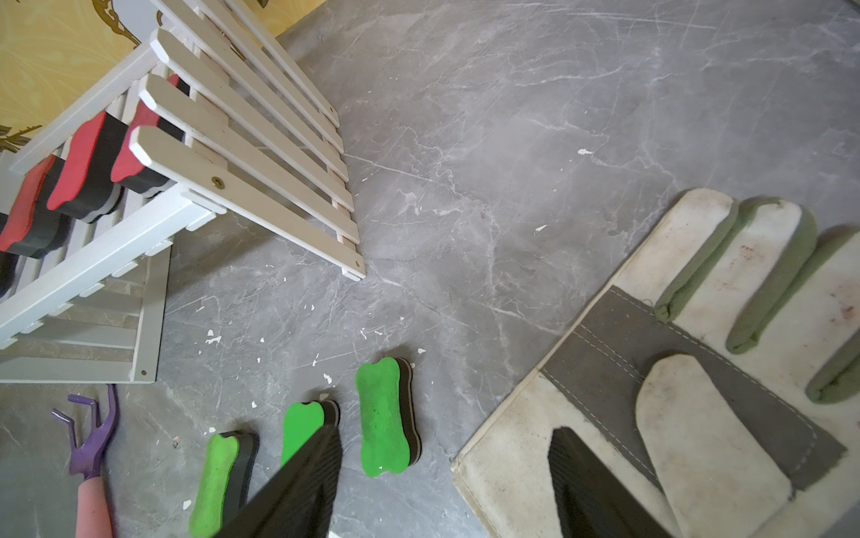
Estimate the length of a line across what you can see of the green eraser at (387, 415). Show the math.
Physical span ~ 3.9 cm
Edge pixels: (361, 419), (413, 412)
Apparent span = sqrt((413 - 361)**2 + (419 - 412)**2) = 52 px
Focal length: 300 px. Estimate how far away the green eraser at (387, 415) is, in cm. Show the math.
Distance from the camera = focal length * physical span / apparent span = 300 * 3.9 / 52 = 22.5 cm
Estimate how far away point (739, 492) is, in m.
0.153
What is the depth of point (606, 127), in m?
0.242
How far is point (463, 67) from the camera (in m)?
0.317
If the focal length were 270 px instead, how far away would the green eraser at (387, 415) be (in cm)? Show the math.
Distance from the camera = focal length * physical span / apparent span = 270 * 3.9 / 52 = 20.2 cm
